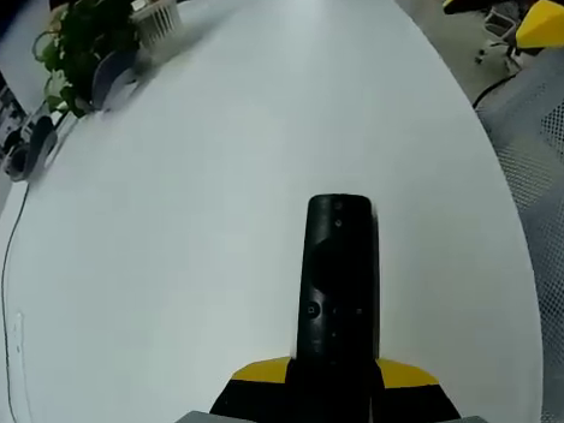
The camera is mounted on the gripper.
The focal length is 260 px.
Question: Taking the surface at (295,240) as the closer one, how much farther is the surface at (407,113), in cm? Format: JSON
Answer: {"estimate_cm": 3.5}

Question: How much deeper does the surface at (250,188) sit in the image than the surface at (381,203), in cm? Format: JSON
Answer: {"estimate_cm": 2.7}

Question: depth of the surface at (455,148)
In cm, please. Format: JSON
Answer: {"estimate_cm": 15.8}

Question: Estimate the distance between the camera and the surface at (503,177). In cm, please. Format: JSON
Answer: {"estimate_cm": 13.7}

